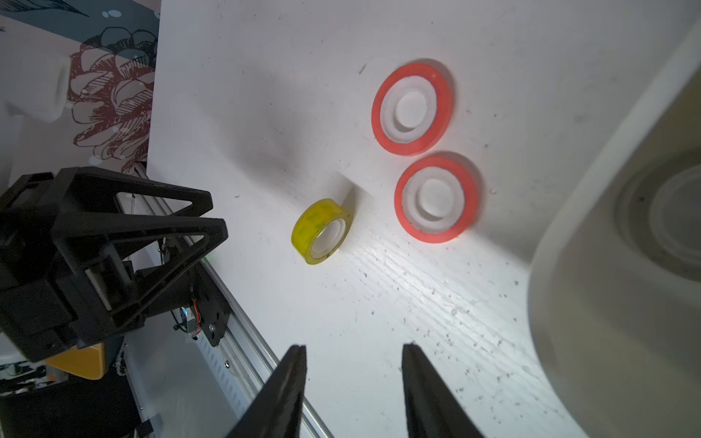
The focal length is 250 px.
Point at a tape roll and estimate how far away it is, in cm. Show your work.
Location: (322, 225)
Opposite edges: (300, 254), (340, 206)
Span in pixels = √((340 - 300)² + (254 - 206)²) = 62 px
Physical span ≈ 4.3 cm
Depth = focal length × physical span / span in pixels = 250 × 4.3 / 62 = 17.3 cm
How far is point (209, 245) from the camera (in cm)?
17.2
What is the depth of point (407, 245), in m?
0.175
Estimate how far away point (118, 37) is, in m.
0.417
